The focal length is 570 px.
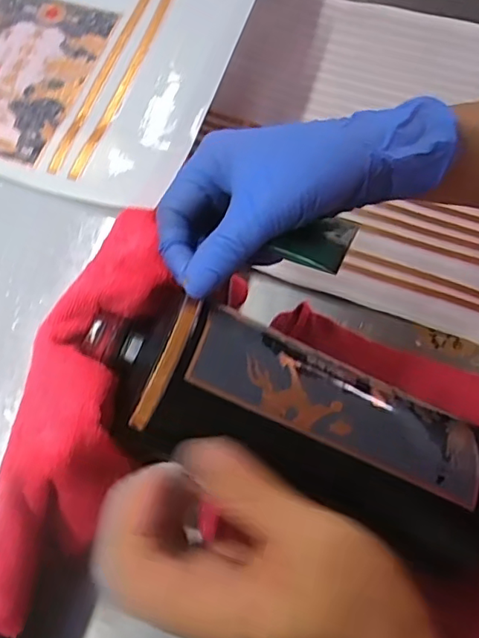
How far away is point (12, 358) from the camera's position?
0.29m

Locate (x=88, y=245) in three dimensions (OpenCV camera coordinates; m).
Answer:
(-0.084, -0.042, 0.304)

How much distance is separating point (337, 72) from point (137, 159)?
27.0 centimetres

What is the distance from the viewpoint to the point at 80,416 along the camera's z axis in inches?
9.93

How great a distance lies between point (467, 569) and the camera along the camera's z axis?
28.3 centimetres

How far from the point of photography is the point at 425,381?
37.9cm

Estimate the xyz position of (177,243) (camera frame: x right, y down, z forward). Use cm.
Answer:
(-3.1, -3.8, 27.1)

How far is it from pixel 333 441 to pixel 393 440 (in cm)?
2.9

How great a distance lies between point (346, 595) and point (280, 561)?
0.03 metres

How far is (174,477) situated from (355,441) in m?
0.08

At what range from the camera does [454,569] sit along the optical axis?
28.2cm

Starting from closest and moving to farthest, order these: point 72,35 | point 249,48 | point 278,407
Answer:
point 278,407 < point 72,35 < point 249,48

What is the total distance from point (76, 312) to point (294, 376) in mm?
108

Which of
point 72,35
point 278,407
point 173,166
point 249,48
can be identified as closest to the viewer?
point 278,407

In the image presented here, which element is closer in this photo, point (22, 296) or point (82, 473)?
point (82, 473)

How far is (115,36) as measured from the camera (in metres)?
0.35

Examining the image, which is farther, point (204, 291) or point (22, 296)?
point (22, 296)

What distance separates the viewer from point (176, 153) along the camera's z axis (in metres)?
0.32

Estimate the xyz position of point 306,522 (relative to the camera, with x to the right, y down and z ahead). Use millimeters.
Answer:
(23, 72, 225)

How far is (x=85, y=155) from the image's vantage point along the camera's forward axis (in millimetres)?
317

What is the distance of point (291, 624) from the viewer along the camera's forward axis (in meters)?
0.21

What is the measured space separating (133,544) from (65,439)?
0.06 m

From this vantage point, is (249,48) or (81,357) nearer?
(81,357)
